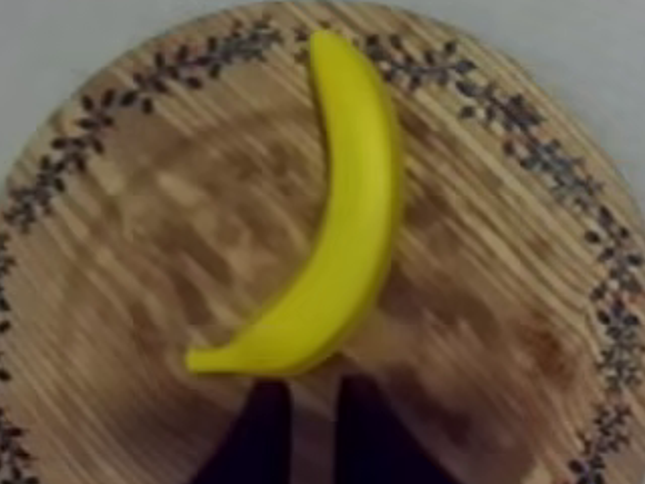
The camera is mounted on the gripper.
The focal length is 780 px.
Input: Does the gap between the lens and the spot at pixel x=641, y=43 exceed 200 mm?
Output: Yes
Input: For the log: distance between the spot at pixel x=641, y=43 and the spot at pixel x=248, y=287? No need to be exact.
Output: 221 mm
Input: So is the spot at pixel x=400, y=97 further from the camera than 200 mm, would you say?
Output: Yes
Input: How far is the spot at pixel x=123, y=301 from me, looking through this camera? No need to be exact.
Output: 372 mm
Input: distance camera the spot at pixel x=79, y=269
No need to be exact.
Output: 372 mm
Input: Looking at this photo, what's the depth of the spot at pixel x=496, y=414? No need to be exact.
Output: 344 mm
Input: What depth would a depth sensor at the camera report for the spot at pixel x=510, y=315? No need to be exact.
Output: 346 mm
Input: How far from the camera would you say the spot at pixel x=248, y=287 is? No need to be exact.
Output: 365 mm
